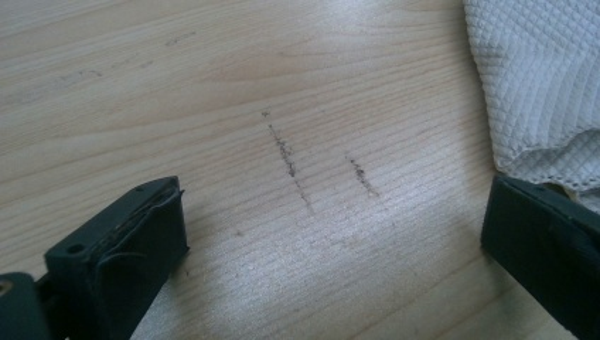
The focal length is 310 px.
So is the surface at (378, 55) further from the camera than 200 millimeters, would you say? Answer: No
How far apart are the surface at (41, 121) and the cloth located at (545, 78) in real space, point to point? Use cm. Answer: 19.2 centimeters
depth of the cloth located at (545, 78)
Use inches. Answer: 4.4 inches
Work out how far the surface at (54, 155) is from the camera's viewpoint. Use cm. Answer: 11.3 centimeters
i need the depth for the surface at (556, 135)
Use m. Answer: 0.098 meters
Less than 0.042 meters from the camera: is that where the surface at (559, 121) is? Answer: No
